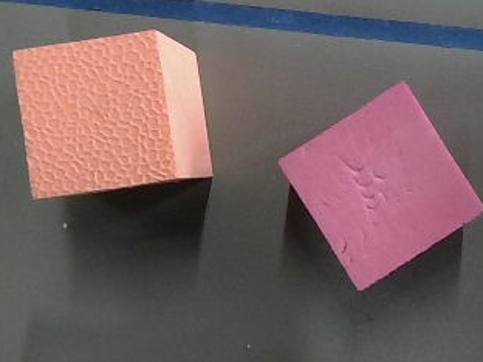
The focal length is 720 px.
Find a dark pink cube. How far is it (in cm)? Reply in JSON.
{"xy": [381, 183], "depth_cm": 28.3}
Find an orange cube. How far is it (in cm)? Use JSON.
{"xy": [110, 112], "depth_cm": 28.5}
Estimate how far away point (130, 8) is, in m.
0.343
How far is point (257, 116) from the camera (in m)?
0.342
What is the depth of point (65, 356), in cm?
34.8
